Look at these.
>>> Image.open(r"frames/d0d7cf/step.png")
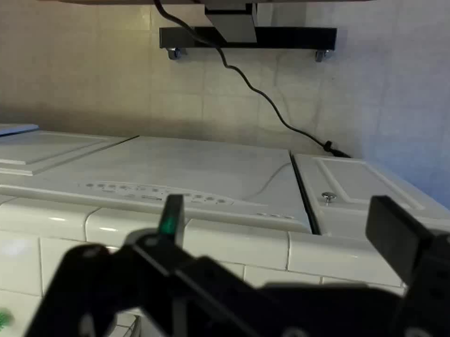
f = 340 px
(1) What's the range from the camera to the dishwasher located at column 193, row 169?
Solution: 90.0 cm
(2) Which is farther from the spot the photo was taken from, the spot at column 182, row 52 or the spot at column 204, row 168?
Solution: The spot at column 182, row 52
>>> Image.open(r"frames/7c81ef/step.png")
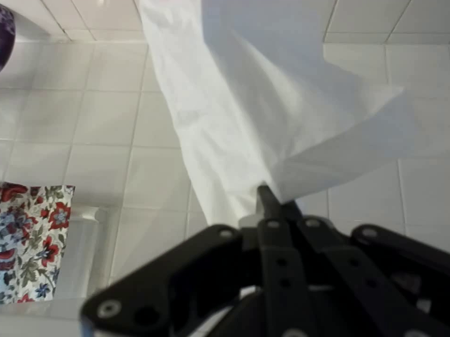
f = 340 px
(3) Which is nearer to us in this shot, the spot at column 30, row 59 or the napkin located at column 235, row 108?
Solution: The napkin located at column 235, row 108
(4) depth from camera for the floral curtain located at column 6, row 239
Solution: 52.7 cm
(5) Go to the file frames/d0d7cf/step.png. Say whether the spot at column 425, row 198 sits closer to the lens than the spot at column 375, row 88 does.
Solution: Yep
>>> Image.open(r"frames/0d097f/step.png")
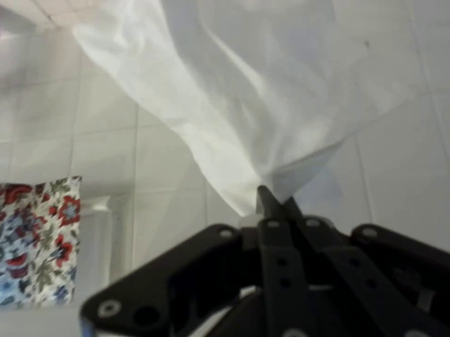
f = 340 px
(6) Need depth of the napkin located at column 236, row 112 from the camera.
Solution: 17.1 cm
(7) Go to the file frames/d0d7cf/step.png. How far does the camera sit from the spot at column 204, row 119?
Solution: 143.1 cm
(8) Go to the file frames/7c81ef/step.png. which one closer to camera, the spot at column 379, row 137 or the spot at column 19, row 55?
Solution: The spot at column 379, row 137
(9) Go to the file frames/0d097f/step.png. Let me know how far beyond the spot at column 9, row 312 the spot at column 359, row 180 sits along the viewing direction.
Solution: 31.3 cm
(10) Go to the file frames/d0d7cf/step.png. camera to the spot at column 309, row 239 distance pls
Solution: 51.1 cm
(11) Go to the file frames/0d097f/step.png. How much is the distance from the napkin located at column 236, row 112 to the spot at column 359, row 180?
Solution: 37.9 cm
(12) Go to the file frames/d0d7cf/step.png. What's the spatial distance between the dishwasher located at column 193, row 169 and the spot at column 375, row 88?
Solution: 80.8 cm
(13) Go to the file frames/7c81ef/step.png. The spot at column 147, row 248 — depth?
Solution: 54.3 cm
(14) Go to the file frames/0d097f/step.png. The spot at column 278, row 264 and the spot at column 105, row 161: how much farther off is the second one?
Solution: 45.7 cm
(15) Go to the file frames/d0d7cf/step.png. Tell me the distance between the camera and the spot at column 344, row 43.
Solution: 127.9 cm
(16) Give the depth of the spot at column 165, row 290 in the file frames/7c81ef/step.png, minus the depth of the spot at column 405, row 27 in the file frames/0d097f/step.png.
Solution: -46.6 cm
